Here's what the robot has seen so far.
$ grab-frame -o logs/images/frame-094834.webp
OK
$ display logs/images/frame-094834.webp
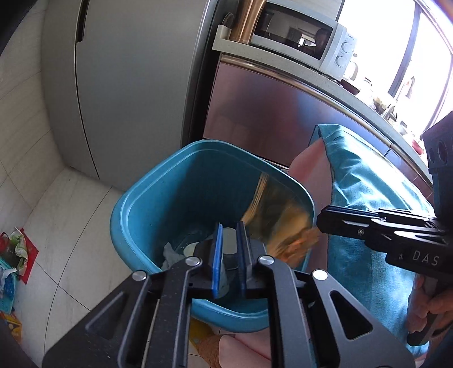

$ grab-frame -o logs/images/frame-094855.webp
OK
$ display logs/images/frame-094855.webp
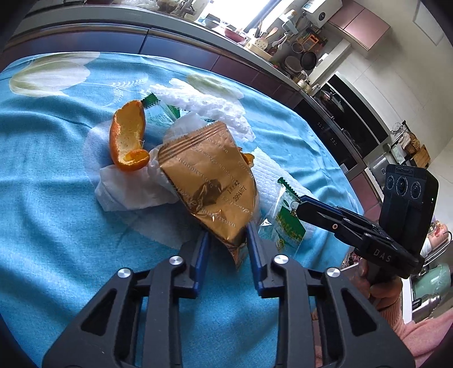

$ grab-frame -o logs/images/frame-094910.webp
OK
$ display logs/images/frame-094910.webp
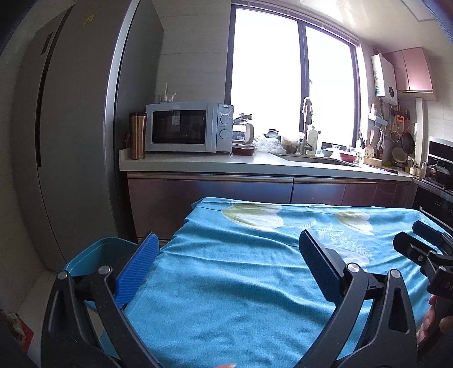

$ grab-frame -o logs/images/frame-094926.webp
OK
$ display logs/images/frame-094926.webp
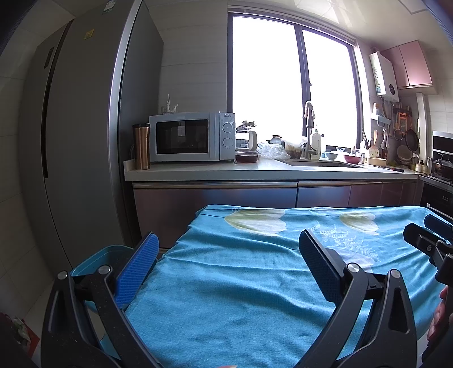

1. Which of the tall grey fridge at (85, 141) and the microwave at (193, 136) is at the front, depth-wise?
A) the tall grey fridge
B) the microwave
A) the tall grey fridge
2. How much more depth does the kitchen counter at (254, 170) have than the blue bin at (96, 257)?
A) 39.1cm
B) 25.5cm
A) 39.1cm
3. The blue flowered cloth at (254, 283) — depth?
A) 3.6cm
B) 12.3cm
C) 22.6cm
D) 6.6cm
C) 22.6cm
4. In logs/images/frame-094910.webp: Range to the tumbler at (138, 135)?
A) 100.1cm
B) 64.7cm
B) 64.7cm
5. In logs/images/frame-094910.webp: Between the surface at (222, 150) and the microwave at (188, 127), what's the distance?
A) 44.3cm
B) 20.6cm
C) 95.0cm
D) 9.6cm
B) 20.6cm
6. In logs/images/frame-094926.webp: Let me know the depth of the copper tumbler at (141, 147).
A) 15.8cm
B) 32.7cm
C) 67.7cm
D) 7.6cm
C) 67.7cm
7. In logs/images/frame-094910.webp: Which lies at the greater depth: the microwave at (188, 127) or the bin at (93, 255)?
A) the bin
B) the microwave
B) the microwave
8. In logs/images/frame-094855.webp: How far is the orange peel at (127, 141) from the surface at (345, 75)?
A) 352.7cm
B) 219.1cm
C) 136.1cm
B) 219.1cm
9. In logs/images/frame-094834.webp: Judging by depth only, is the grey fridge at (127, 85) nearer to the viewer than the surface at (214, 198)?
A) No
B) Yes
A) No
